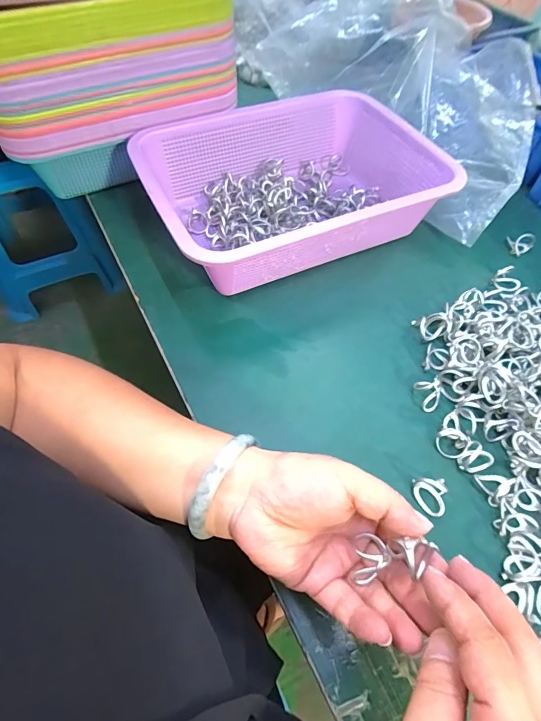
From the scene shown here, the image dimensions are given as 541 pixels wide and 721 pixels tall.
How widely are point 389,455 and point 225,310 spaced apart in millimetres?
204

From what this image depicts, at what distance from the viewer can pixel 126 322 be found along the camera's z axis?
1411 mm

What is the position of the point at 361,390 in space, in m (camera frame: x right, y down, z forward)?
(0.080, 0.027, 0.342)

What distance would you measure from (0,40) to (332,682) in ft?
1.731

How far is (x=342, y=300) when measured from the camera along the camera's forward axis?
1.320 ft

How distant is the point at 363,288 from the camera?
1.361 ft

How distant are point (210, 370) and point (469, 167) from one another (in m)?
0.376

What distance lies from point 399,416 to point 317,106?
0.393 m

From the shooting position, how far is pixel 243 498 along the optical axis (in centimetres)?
22.1

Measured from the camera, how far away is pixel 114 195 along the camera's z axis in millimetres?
489

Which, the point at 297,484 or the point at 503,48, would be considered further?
the point at 503,48

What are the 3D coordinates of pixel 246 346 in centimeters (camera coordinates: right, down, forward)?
(-2.3, -1.3, 36.6)

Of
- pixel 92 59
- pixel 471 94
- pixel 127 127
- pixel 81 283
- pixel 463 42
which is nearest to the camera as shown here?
pixel 92 59

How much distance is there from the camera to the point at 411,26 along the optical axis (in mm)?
445

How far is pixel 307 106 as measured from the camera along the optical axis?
18.68 inches

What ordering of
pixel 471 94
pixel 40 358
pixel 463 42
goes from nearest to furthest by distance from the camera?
pixel 40 358 < pixel 471 94 < pixel 463 42

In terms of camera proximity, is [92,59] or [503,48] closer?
[92,59]

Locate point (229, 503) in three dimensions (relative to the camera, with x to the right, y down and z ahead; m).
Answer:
(-0.023, 0.082, 0.222)

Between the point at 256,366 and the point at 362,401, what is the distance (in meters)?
0.099

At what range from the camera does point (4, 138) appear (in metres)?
0.373

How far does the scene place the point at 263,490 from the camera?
0.217m

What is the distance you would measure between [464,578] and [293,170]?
0.483 m

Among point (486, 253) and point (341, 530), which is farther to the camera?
point (486, 253)
